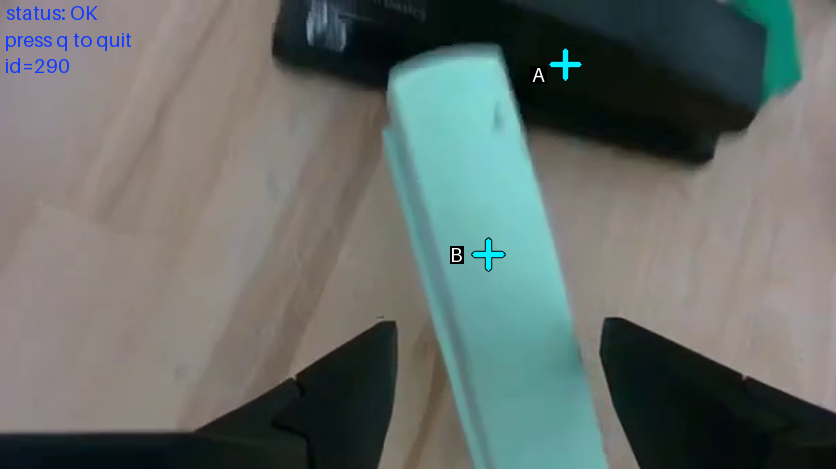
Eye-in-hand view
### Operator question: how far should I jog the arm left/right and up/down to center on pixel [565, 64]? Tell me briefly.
Just 2.0 cm to the right and 6.2 cm up.

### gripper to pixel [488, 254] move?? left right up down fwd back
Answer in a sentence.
Head 0.3 cm to the left, 2.1 cm up and 0.2 cm back.

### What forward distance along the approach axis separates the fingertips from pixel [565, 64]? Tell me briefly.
4.1 cm along the approach axis.

